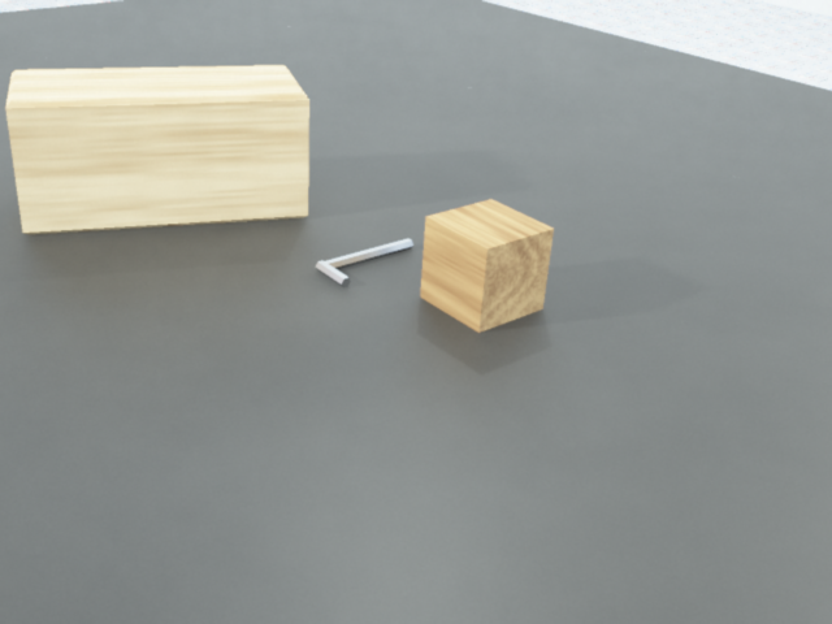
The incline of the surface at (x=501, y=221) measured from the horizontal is 0°.
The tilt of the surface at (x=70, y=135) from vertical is 0°.
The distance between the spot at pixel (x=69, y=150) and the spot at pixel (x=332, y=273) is 9.1 centimetres.
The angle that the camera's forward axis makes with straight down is 62°.
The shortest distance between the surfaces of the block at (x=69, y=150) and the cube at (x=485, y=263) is 6.6 centimetres.
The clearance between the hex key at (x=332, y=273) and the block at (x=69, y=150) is 3.5 centimetres.
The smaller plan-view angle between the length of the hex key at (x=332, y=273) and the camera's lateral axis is 39°.
